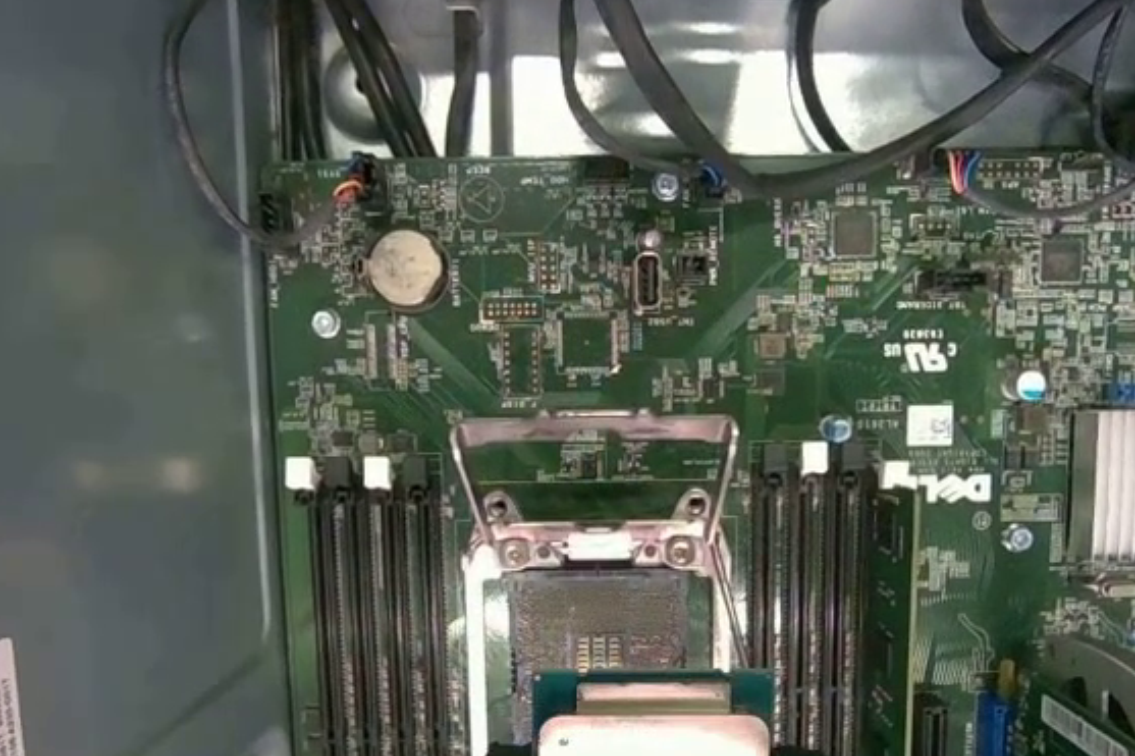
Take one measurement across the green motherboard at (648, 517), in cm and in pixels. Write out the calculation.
Physical size ≈ 23.0 cm
Opposite edges: (283, 513), (1102, 523)
Size in the image = √((1102 - 283)² + (523 - 513)²) = 819 px
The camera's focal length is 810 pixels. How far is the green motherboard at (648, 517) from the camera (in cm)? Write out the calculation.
Depth = focal length × physical size / size in the image = 810 × 23.0 / 819 = 22.7 cm
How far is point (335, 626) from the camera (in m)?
0.232
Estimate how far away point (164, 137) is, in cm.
17.7
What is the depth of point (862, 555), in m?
0.230
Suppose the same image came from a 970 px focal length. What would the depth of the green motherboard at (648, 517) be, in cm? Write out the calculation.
Depth = focal length × physical size / size in the image = 970 × 23.0 / 819 = 27.2 cm
